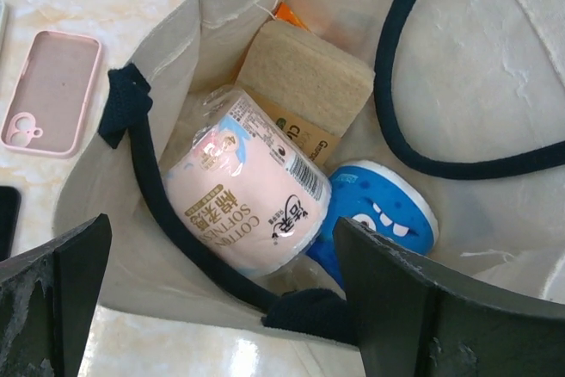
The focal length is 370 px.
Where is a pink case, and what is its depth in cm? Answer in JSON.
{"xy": [46, 114], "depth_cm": 39.6}
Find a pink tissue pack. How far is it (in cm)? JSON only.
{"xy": [248, 191], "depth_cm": 25.3}
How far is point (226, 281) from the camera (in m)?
0.269
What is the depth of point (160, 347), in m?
0.333
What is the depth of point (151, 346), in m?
0.331
